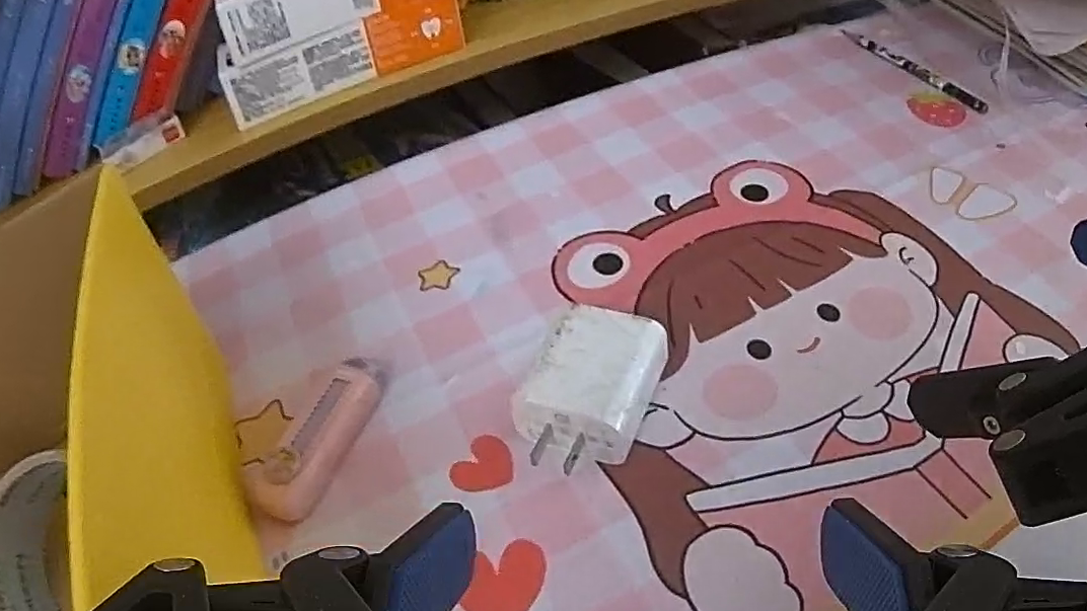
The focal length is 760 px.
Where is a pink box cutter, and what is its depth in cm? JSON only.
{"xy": [314, 437], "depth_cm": 27.2}
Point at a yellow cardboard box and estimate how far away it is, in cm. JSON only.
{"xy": [142, 384], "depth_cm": 20.2}
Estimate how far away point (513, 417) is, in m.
0.293
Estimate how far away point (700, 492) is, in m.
0.267
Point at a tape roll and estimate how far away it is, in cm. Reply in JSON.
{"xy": [25, 566], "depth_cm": 19.3}
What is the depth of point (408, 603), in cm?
10.3
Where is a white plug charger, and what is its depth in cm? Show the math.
Position in the image: (590, 371)
Edge pixels: (554, 465), (619, 312)
Size in the image = sqrt((619 - 554)^2 + (465 - 312)^2) = 166 px
Actual size ≈ 6.3 cm
Depth = focal length * actual size / size in the image = 760 * 6.3 / 166 = 28.8 cm
